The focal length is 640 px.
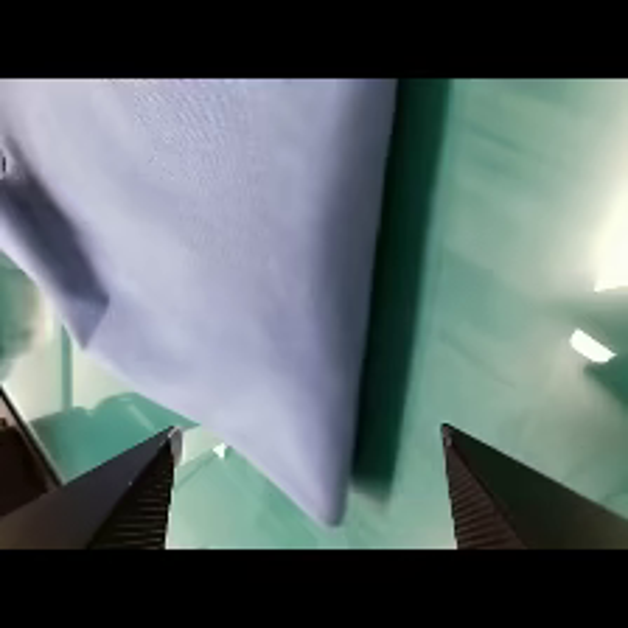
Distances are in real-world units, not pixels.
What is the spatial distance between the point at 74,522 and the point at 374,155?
0.121 m

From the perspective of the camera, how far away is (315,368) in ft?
0.685

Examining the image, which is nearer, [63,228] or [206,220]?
[206,220]

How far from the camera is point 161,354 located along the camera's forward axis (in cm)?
28.6

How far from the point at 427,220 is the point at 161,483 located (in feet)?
0.354

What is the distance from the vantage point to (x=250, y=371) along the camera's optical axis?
23.5cm

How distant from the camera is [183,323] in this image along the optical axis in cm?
26.2

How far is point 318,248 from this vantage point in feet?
0.615

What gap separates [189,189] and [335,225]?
66 mm

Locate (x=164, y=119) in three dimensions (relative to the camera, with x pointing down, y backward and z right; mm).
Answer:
(-80, -224, -38)

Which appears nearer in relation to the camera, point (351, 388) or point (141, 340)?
point (351, 388)

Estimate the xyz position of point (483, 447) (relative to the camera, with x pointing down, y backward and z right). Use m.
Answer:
(0.023, -0.153, 0.050)

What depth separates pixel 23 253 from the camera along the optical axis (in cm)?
32.8

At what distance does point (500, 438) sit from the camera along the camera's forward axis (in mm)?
194

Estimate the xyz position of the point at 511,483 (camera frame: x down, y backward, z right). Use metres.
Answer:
(0.028, -0.132, 0.049)

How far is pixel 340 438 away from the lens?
0.724ft

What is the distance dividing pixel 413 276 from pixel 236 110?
0.074 m

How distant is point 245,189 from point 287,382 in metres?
0.066

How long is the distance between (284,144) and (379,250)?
4.8 cm

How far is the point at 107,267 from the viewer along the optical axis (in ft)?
0.986

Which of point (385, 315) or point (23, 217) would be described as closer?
point (385, 315)
